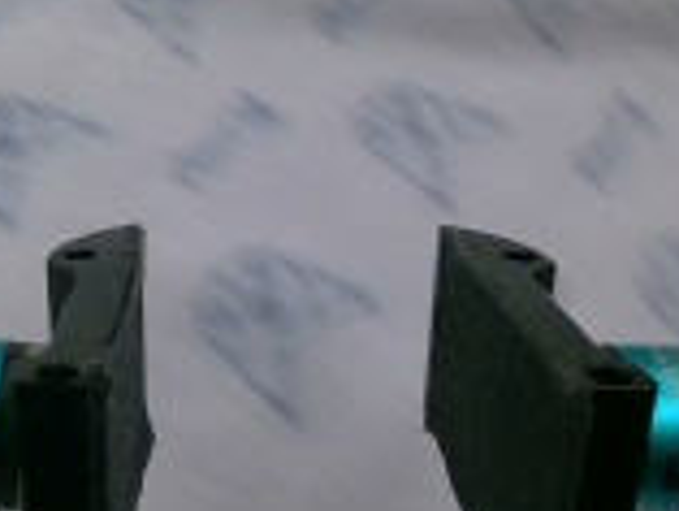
Tell me how far into the scene the point at x=205, y=266 sits, measured from the camera. Round it. Spell it out.

Seventeen centimetres.

what depth is the point at x=196, y=184 at
Round it. Spell it out.

Eighteen centimetres.

In this picture, how far from the camera is the point at x=361, y=223? Round it. Spell it out.

Eighteen centimetres.

For this image, determine the depth of the point at x=659, y=192. Round it. Spell it out.

Twenty centimetres.

How much distance lies between the point at x=205, y=266 and the point at x=624, y=292, point to point? Round it. Spell it out.

Eight centimetres.

Would you say the point at x=356, y=253 lies more than 10 centimetres from where the camera is?

Yes.

distance the point at x=361, y=223 and the point at x=659, y=192
Round it. Spell it out.

Six centimetres.

